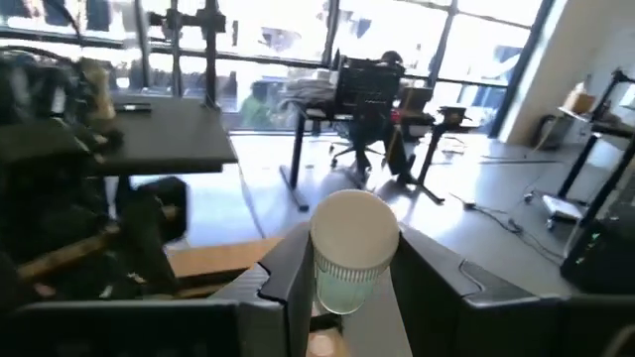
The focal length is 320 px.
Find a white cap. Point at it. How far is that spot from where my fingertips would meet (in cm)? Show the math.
Where the fingertips would meet: at (355, 234), depth ≈ 10.9 cm
White cap: at (353, 221), depth ≈ 9.4 cm
Ahead = object depth - fingertip depth = 9.4 - 10.9 = -1.5 cm
Right of the fingertips ≈ -0.2 cm
Down from the fingertips ≈ -0.6 cm
Distance = √(ahead² + right² + down²) = √((-1.5)² + (-0.2)² + (-0.6)²) = 1.6 cm
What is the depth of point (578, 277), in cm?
230.6
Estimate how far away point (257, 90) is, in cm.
374.4
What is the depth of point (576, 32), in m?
4.488
